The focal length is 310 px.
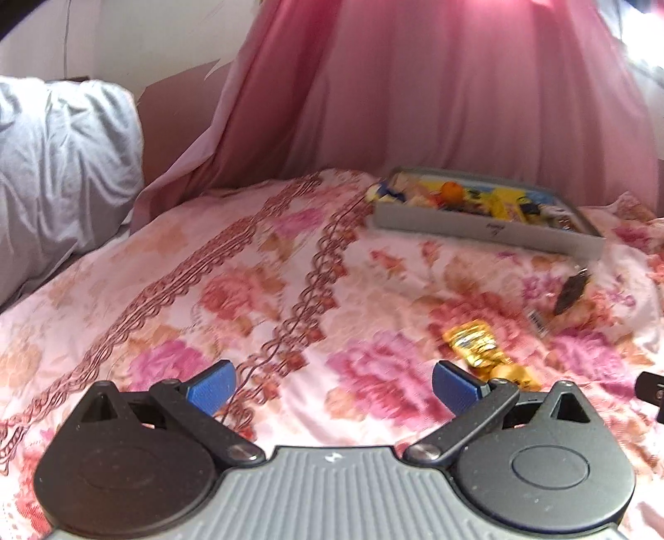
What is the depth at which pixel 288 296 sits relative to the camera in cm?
36.0

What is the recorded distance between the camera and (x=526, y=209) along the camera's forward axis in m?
0.40

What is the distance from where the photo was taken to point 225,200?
570 mm

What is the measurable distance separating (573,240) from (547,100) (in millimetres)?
446

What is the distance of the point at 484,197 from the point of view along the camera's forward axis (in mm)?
521

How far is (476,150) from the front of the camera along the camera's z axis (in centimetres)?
62.3

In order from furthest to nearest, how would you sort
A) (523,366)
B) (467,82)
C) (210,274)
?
(467,82) > (210,274) > (523,366)

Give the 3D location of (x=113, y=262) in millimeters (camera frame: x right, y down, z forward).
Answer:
(-330, -38, 373)

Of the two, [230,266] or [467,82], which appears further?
[467,82]

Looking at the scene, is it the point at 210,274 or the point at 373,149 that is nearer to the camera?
the point at 210,274

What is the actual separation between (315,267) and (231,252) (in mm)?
131

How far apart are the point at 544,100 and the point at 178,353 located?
836 millimetres

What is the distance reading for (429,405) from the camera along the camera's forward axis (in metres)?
0.24

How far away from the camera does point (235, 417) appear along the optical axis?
0.20 metres

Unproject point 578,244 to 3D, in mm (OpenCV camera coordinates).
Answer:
(336, -60, 322)

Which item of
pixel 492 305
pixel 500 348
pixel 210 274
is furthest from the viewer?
pixel 210 274

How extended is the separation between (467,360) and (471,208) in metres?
0.26

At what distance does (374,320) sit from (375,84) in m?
0.56

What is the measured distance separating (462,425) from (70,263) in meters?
0.57

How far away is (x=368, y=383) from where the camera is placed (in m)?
0.26

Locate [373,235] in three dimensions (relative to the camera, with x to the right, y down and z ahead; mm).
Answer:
(52, -69, 402)

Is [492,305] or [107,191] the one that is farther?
[107,191]

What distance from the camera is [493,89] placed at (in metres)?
0.51
